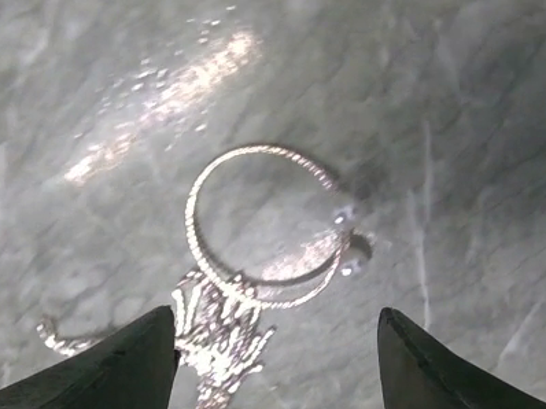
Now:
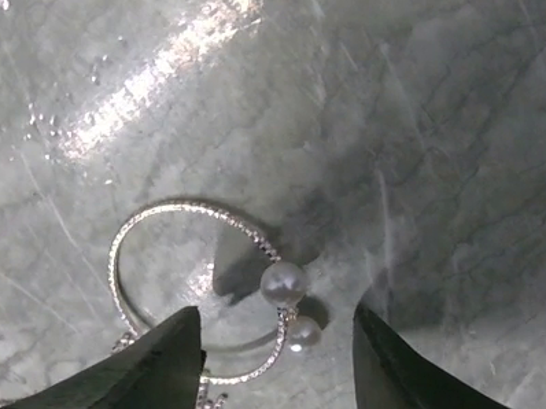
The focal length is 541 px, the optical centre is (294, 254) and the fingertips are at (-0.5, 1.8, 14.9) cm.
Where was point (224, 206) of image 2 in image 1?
[296, 150]
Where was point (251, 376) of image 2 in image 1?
[300, 307]
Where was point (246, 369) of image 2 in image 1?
[296, 301]
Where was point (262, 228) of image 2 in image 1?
[326, 169]
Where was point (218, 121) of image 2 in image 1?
[300, 77]
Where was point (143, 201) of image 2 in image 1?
[227, 145]
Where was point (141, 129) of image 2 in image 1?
[236, 83]
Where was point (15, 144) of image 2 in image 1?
[125, 94]
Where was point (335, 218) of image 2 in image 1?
[386, 161]
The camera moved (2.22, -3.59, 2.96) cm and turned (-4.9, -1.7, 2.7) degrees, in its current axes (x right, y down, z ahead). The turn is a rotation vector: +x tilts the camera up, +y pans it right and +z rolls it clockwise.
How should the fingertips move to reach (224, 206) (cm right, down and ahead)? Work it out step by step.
Same point in image 1: (296, 150)
Lens distortion: small
Without the rotation = (296, 150) rotated by (4.9, 1.7, -2.7) degrees = (306, 101)
Shift in y = 101 - 206 = -105 px
Pixels from centre = 101 - 254 = -153 px
Depth = (focal length * move down - pixels from centre * move ahead) / shift = (541 * (-3.59) - (-153) * 2.96) / (-105) = (-1942.19 - (-452.88)) / (-105) = -1489.31 / (-105) = 14.2 cm
Right of the camera = (x - centre x) * depth / focal length = (224 - 294) * 14.2 / 541 = -1.8 cm
Down from the camera = (y - centre y) * depth / focal length = (206 - 254) * 14.2 / 541 = -1.3 cm
From the fingertips = (right, down, depth) - fingertips = (-1.8, -1.3, 14.2) - (-0.5, 1.8, 14.9) = (-1.3, -3.1, -0.7) cm
Between the fingers? no
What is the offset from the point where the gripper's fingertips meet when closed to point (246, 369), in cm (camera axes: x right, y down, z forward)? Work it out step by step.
Same point in image 1: (296, 301)
Lens distortion: small
Without the rotation = (296, 301) rotated by (4.9, 1.7, -2.7) degrees = (313, 254)
Shift in y = 254 - 369 = -115 px
Pixels from centre = 254 - 254 = 0 px
Depth = (focal length * move down - pixels from centre * move ahead) / shift = (541 * (-3.59) - 0 * 2.96) / (-115) = (-1942.19 - 0) / (-115) = -1942.19 / (-115) = 16.9 cm
Right of the camera = (x - centre x) * depth / focal length = (246 - 294) * 16.9 / 541 = -1.5 cm
Down from the camera = (y - centre y) * depth / focal length = (369 - 254) * 16.9 / 541 = 3.6 cm
From the fingertips = (right, down, depth) - fingertips = (-1.5, 3.6, 16.9) - (-0.5, 1.8, 14.9) = (-1.0, 1.8, 2.0) cm
Between the fingers? no
